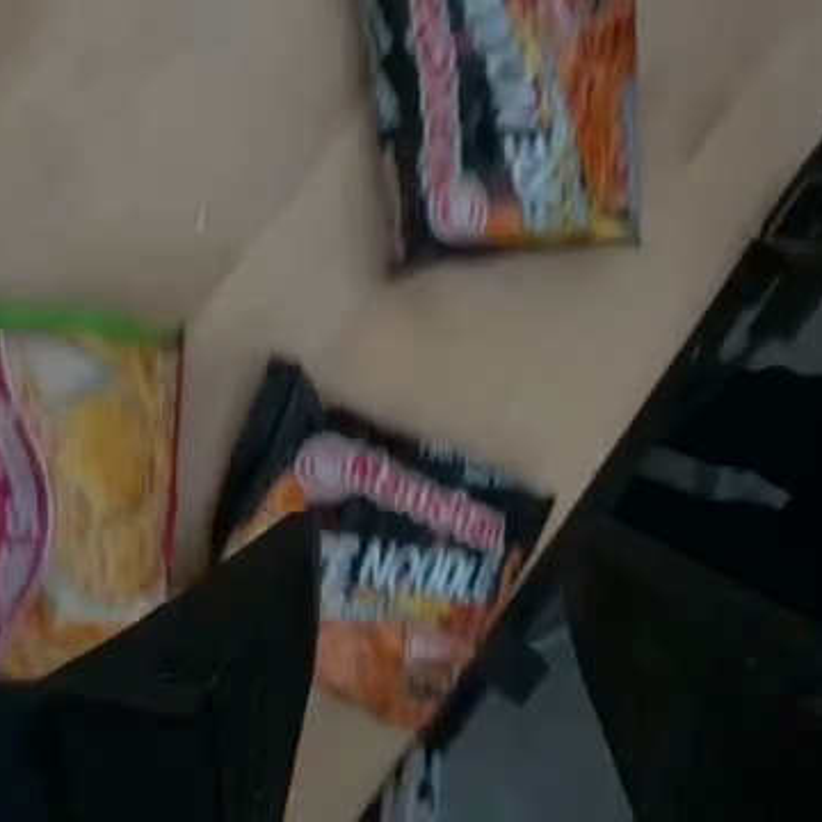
**Homework: given the wrist camera view, must the robot's hand move up or down to point directly at the black Fire Noodle packet seen at [400, 574]?**
Down.

**How far must you still advance to be level with the black Fire Noodle packet seen at [400, 574]? (Unit: inches)**
6.4 in.

